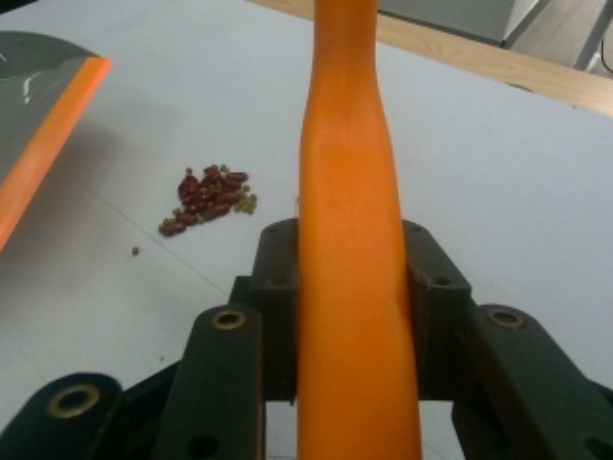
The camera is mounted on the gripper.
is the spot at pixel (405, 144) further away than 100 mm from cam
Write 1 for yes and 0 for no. 1
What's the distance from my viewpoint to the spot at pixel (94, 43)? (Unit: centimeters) Somewhere near 43.4 cm.
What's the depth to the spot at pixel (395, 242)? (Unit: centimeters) Around 8.9 cm.
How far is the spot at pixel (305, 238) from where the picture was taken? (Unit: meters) It's 0.091 m away.
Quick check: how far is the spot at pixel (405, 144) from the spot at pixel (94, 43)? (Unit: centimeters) roughly 34.7 cm
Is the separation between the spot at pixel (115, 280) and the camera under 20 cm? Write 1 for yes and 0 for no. 0
